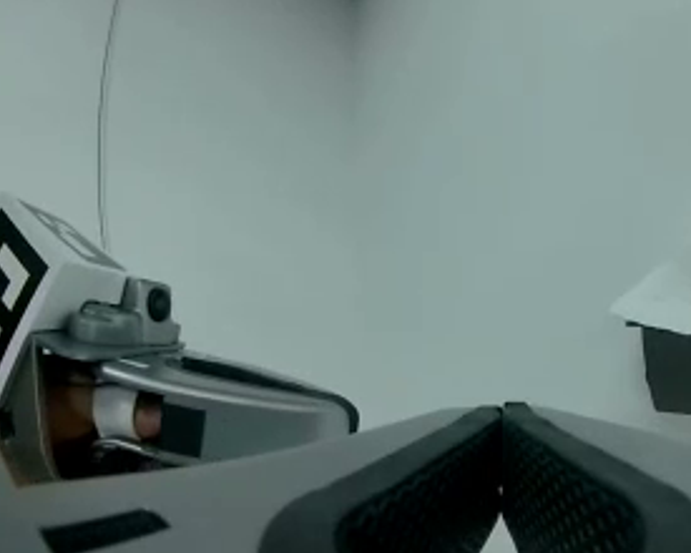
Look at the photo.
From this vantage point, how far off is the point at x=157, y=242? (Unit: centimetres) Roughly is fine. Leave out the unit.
109

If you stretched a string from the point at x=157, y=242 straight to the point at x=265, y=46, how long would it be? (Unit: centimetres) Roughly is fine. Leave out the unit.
74

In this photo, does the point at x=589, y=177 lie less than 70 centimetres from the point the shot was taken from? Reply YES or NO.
YES

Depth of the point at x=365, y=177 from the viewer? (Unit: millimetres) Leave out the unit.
1245

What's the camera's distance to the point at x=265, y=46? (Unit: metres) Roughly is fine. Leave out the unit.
1.26

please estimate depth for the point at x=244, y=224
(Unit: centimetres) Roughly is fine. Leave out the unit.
118

